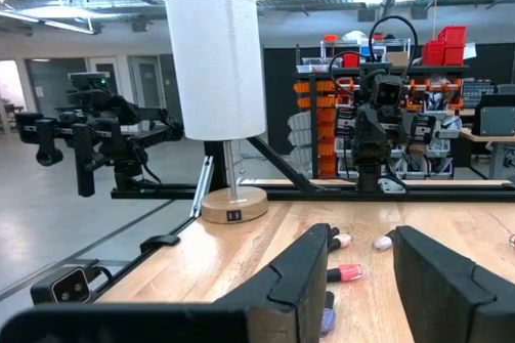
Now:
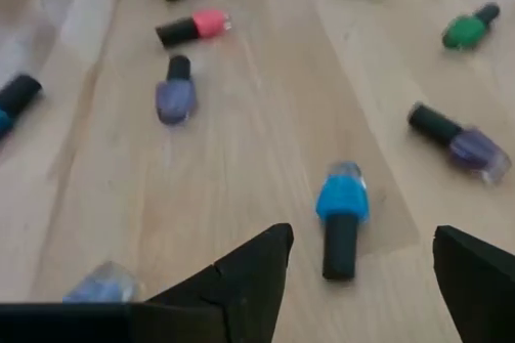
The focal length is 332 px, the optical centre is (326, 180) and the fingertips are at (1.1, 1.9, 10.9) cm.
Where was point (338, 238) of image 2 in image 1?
out of view
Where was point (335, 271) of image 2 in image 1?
out of view
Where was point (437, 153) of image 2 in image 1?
out of view
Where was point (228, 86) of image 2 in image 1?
[355, 316]
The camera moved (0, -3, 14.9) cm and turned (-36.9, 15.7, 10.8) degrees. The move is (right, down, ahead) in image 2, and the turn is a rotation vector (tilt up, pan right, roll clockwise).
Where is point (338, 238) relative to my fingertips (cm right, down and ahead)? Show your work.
Match in image 1: out of view, so can't triangulate
Depth by eye ~ 15.3 cm
Right of the camera = (x - centre x) * depth / focal length = (338 - 326) * 15.3 / 332 = 0.6 cm
Down from the camera = (y - centre y) * depth / focal length = (238 - 180) * 15.3 / 332 = 2.7 cm
Offset = (right, down, depth) - fingertips = (0.6, 2.7, 15.3) - (1.1, 1.9, 10.9) = (-0.5, 0.8, 4.4) cm
If I closed now, would that point be between the fingertips? no
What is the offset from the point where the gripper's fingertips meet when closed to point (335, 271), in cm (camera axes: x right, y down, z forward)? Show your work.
Match in image 1: out of view, so can't triangulate
Depth by eye ~ 14.6 cm
Right of the camera = (x - centre x) * depth / focal length = (335 - 326) * 14.6 / 332 = 0.4 cm
Down from the camera = (y - centre y) * depth / focal length = (271 - 180) * 14.6 / 332 = 4.0 cm
Offset = (right, down, depth) - fingertips = (0.4, 4.0, 14.6) - (1.1, 1.9, 10.9) = (-0.7, 2.1, 3.7) cm
If I closed now, would that point be between the fingertips? no
